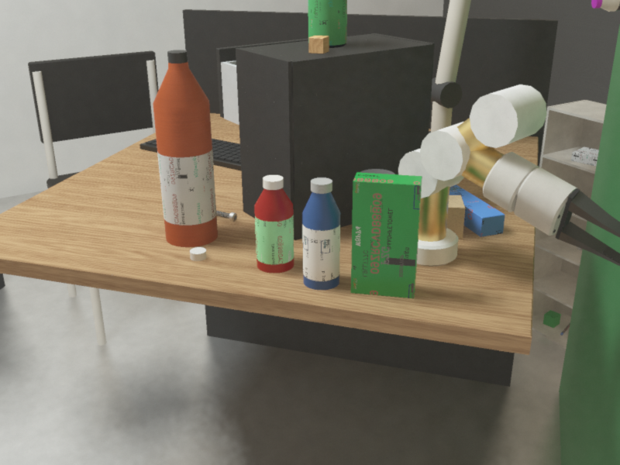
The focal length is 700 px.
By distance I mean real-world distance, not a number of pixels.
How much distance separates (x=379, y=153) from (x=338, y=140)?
0.10m

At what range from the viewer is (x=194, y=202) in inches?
44.23

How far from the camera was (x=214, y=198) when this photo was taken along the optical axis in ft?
3.79

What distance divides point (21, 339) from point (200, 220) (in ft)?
4.74

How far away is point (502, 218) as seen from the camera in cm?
118.3

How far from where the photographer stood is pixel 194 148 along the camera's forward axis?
109.1cm

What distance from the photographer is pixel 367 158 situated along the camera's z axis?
1.21 m

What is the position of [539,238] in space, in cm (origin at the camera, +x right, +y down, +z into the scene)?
(74.6, 1.9, 226.7)

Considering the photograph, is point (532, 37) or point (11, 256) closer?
point (11, 256)

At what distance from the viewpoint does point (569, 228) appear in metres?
0.94

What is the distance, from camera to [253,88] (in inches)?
45.73

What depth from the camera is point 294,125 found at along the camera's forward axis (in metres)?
1.10

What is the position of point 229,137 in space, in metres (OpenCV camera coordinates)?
(-0.203, -0.240, 1.760)

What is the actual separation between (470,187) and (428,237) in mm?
370

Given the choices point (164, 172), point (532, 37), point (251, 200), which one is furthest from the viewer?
point (532, 37)

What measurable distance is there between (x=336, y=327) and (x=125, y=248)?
3.612 ft

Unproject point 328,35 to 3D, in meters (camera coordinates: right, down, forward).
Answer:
(0.032, -0.330, 1.165)

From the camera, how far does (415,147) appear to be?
4.156 feet

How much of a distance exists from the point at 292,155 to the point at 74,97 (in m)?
1.47

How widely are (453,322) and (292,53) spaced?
510 millimetres

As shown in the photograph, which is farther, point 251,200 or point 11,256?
point 251,200

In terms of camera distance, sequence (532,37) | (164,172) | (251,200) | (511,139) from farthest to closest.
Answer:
1. (532,37)
2. (251,200)
3. (164,172)
4. (511,139)
